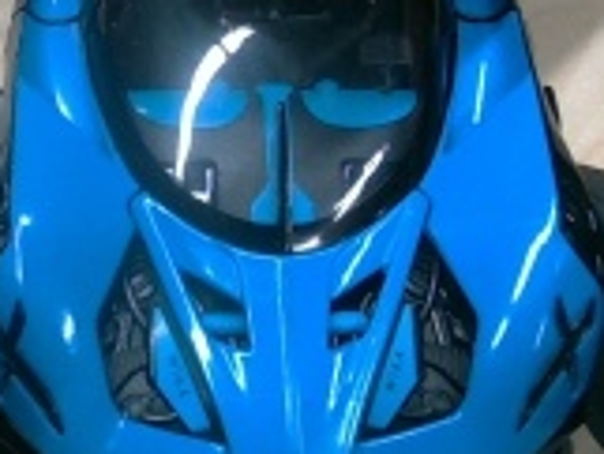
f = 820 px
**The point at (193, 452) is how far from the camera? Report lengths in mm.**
Estimated at 73 millimetres.

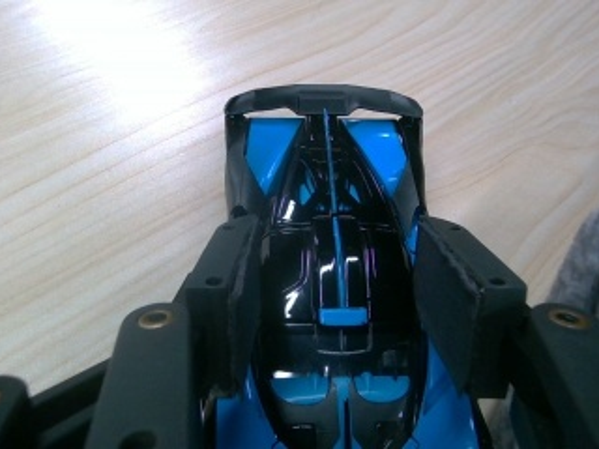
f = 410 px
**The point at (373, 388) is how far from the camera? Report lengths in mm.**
Estimated at 84 millimetres.

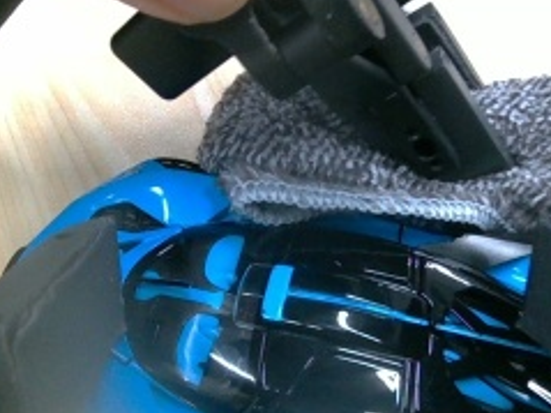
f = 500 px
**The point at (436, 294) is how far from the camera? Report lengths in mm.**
Estimated at 97 millimetres.

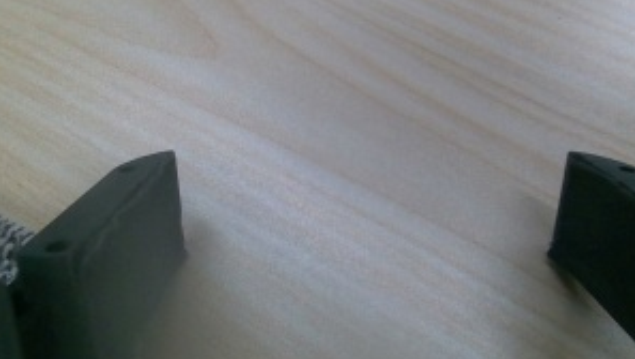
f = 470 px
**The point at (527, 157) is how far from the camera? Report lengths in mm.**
Estimated at 111 millimetres.

